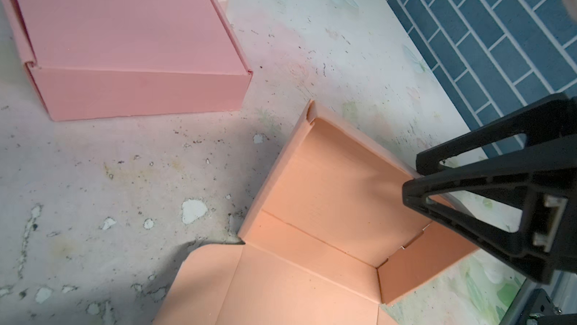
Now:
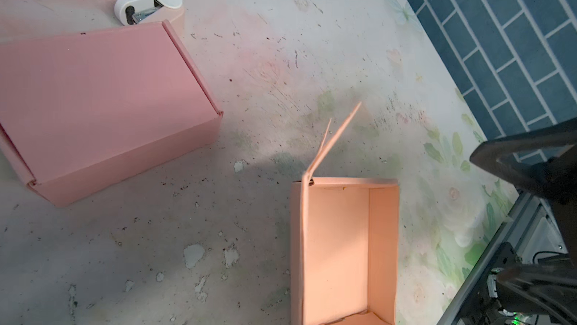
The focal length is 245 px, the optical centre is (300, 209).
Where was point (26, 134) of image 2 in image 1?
[42, 23]
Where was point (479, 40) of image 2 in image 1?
[491, 95]
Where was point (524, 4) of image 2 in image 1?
[533, 65]
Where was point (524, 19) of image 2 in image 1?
[534, 77]
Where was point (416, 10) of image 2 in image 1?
[431, 67]
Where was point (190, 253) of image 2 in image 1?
[190, 208]
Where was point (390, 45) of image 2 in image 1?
[409, 83]
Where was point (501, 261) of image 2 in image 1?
[538, 308]
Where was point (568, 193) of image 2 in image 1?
moved
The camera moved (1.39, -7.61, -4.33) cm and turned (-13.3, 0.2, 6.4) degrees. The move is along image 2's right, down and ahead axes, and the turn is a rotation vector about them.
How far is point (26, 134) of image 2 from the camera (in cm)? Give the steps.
Match in image 1: (42, 23)
Lens distortion: small, but non-square pixels can throw off triangulation
Depth by eye ≈ 17.2 cm
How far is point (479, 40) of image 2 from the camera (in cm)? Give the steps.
Match in image 1: (491, 95)
Lens distortion: small, but non-square pixels can throw off triangulation
Depth by eye ≈ 54.1 cm
